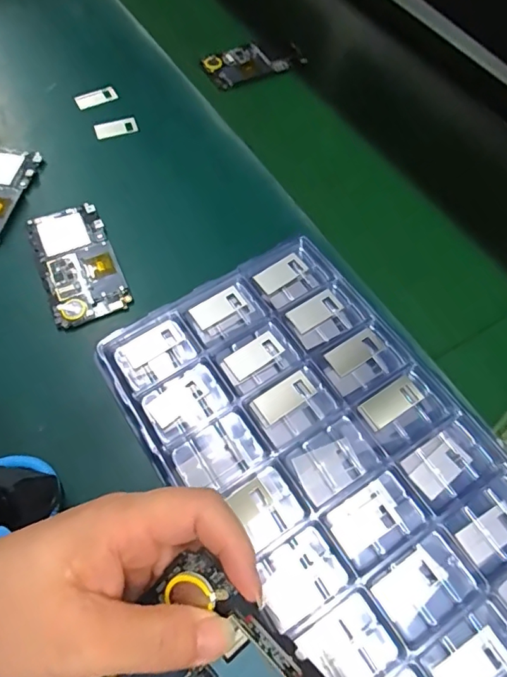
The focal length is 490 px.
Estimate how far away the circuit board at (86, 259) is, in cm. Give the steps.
Edge pixels: (63, 210), (97, 319)
True span ≈ 10.2 cm
Span in the image = √((97 - 63)² + (319 - 210)²) = 114 px
Distance = focal length × true span / span in the image = 490 × 10.2 / 114 = 43.8 cm
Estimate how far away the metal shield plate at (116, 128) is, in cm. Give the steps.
Edge pixels: (95, 133), (137, 124)
True span ≈ 4.6 cm
Span in the image = √((137 - 95)² + (133 - 124)²) = 43 px
Distance = focal length × true span / span in the image = 490 × 4.6 / 43 = 52.4 cm
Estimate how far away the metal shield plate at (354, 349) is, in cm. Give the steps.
Edge pixels: (331, 367), (378, 337)
True span ≈ 4.3 cm
Span in the image = √((378 - 331)² + (367 - 337)²) = 56 px
Distance = focal length × true span / span in the image = 490 × 4.3 / 56 = 37.6 cm
